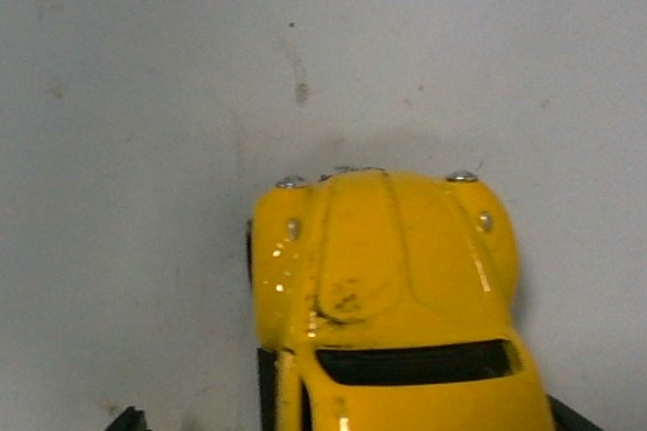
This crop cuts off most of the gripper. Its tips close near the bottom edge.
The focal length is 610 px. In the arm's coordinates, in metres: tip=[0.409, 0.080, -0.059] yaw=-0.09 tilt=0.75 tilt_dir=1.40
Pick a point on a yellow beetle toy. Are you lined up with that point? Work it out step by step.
Yellow beetle toy: pixel (412, 410)
Spot straight below the gripper: (307, 414)
Gap right in the picture ≈ 0.011 m
Gap up in the picture ≈ 0.000 m
Picture right, in the arm's axes = (cos(yaw), sin(yaw)) = (cos(-0.09), sin(-0.09)) = (0.996, -0.090)
Picture up, in the arm's axes = (-sin(yaw), cos(yaw)) = (0.090, 0.996)
Move = gap right · picture right + gap up · picture up = 0.011 · (0.996, -0.090) + 0.000 · (0.090, 0.996) = (0.011, -0.001) m
Goal = tip + move = (0.409, 0.080) + (0.011, -0.001) = (0.420, 0.079) m
Distance to move = √(0.011² + (-0.001)²) = 0.011 m
Lined up (within 0.02 m)? 0.011 < 0.02, so yes
